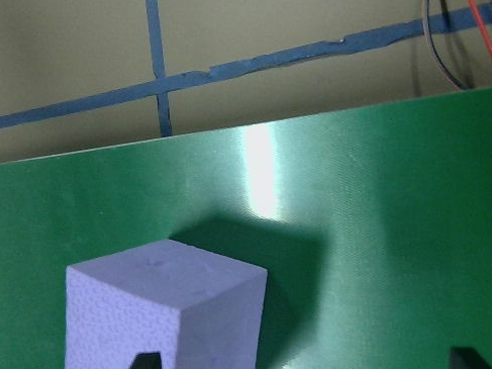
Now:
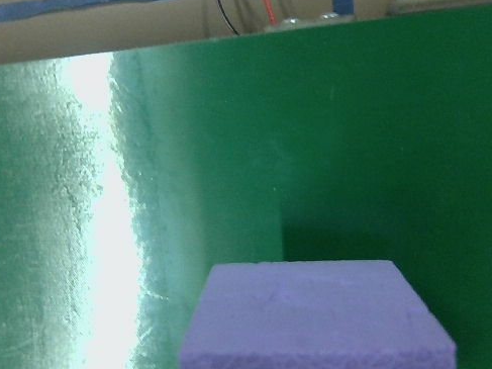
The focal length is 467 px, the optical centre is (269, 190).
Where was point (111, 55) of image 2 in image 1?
[338, 115]
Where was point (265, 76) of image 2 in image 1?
out of view
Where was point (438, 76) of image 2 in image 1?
out of view
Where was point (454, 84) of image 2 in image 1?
out of view
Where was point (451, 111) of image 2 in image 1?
out of view
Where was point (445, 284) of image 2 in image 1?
out of view
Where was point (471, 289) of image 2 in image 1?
out of view
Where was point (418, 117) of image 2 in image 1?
out of view
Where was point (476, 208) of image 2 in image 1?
out of view
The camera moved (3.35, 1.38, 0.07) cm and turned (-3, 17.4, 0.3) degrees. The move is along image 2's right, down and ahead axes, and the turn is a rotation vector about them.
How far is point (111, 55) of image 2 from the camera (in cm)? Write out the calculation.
Match in image 1: (338, 115)
Lens distortion: small
Corrected for the turn = (338, 115) rotated by (3, -17.4, -0.3) degrees = (195, 89)
Parallax in x = 195 − 111 = 84 px
Pixels from centre = 195 − 269 = -74 px
Depth = (focal length × move right − pixels from centre × move ahead) ÷ parallax = (467 × 3.35 − (-74) × 0.07) ÷ 84 = (1564.45 − (-5.18)) ÷ 84 = 1569.63 ÷ 84 = 18.7 cm
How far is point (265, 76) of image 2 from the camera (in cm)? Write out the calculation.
Match in image 1: out of view, so can't triangulate
Estimated depth ≈ 17.7 cm
